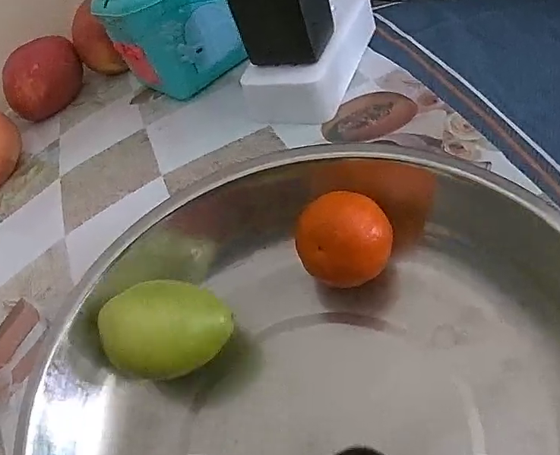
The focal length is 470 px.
Question: distance camera the surface at (121, 268)
Roughly is fine.
Answer: around 189 millimetres

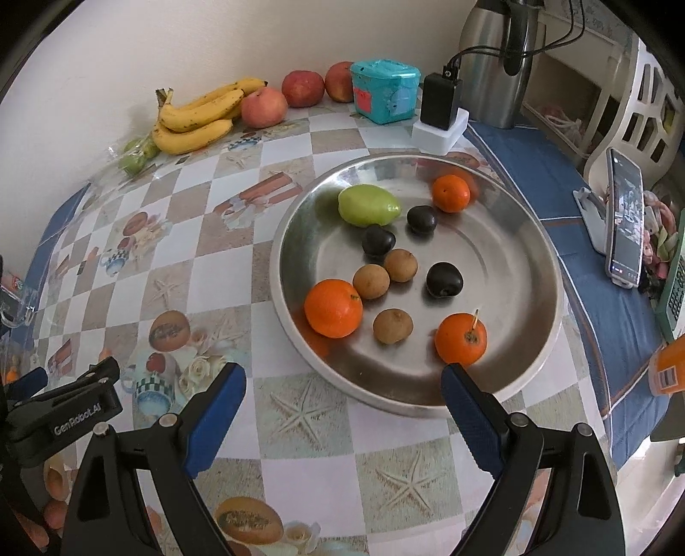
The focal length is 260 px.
Question: distance camera the surface at (135, 398)
Roughly is fine.
Answer: around 174 millimetres

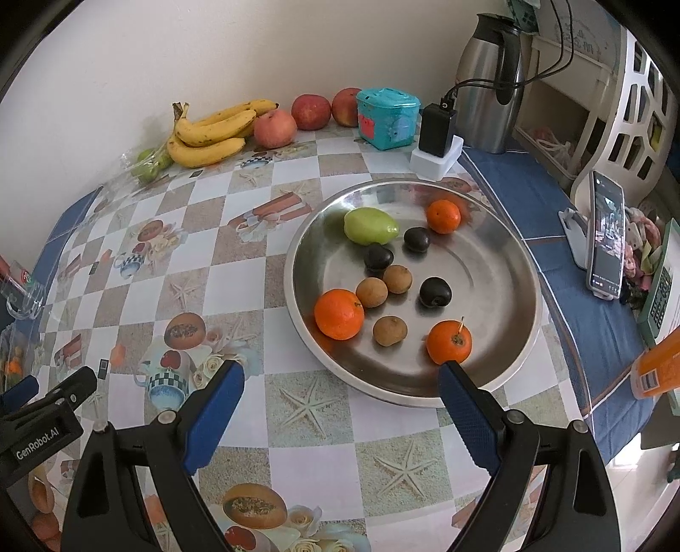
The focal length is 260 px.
Question: distance camera the surface at (496, 140)
Roughly is fine.
Answer: around 348 millimetres

